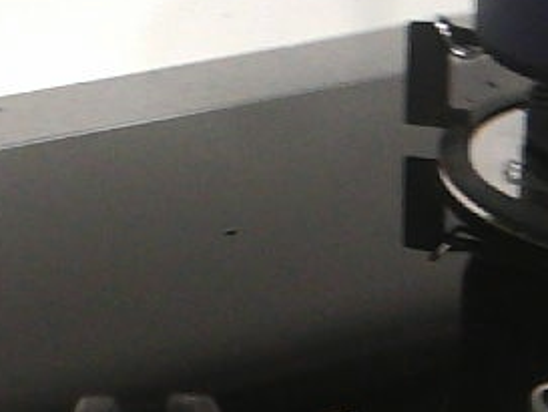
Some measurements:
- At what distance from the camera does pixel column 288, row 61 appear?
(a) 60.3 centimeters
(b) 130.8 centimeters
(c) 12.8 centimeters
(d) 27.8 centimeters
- a
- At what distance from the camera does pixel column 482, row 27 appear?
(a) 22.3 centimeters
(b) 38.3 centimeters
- b
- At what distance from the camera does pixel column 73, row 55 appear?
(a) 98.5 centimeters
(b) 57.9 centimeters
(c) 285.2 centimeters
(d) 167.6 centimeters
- b
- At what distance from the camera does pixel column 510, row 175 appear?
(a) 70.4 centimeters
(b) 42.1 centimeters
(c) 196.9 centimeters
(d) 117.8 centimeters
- b
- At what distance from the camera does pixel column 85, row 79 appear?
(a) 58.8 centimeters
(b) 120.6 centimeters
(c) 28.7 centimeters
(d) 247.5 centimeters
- a
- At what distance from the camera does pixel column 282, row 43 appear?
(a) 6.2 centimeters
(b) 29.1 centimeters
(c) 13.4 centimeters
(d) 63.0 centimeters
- d
